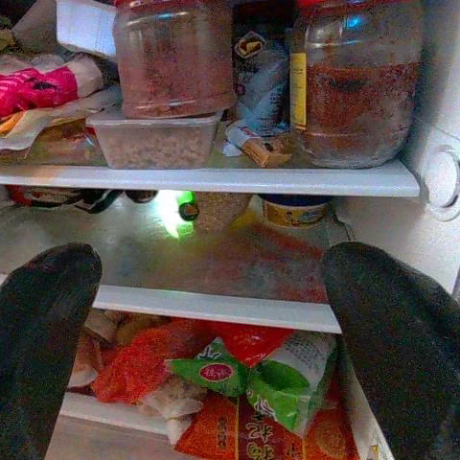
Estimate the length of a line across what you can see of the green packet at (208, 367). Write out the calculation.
True span ≈ 6.2 cm
Edges: (201, 386), (220, 338)
Span in pixels = √((220 - 201)² + (386 - 338)²) = 52 px
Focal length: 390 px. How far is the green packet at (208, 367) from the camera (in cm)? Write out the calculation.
Depth = focal length × true span / span in pixels = 390 × 6.2 / 52 = 46.5 cm
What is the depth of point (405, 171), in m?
0.30
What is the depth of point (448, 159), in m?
0.27
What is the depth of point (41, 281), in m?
0.07
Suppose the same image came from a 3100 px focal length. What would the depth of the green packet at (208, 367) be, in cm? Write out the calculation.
Depth = focal length × true span / span in pixels = 3100 × 6.2 / 52 = 369.6 cm
